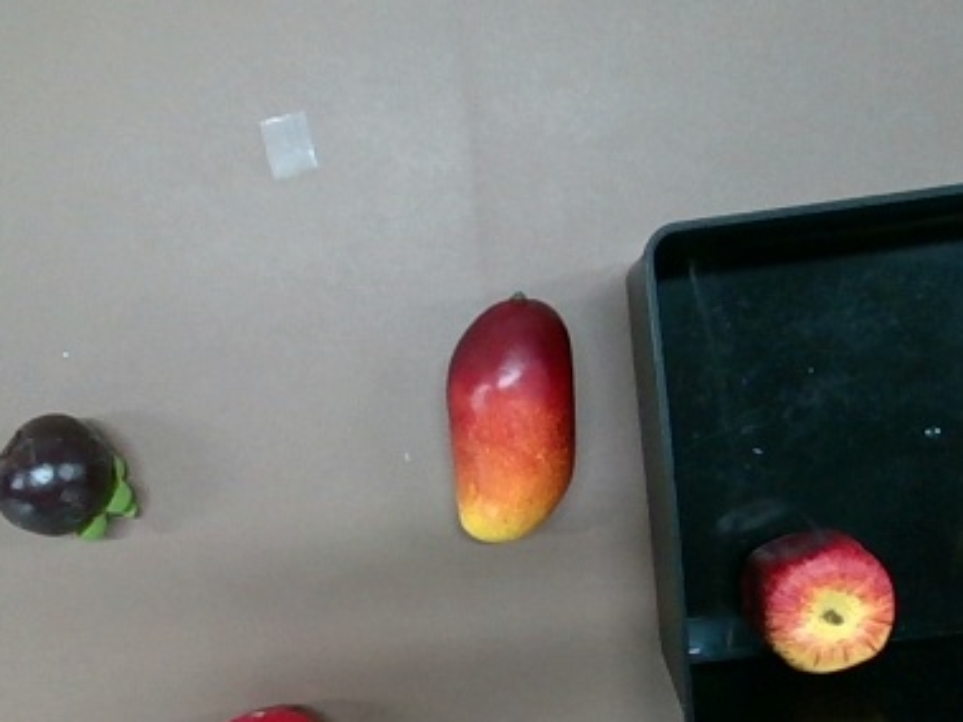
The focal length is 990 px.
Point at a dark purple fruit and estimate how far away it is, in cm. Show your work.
Position in the image: (59, 477)
Edges: (63, 416), (63, 535)
Size in the image = 535 - 416 = 119 px
True size: about 6.0 cm
Depth = focal length * true size / size in the image = 990 * 6.0 / 119 = 49.9 cm
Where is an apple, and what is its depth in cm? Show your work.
Position in the image: (819, 594)
Edges: (818, 528), (818, 672)
Size in the image = 672 - 528 = 144 px
True size: about 7.0 cm
Depth = focal length * true size / size in the image = 990 * 7.0 / 144 = 48.1 cm
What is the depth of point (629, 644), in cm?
54.2
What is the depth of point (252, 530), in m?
0.540
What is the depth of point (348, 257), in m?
0.512
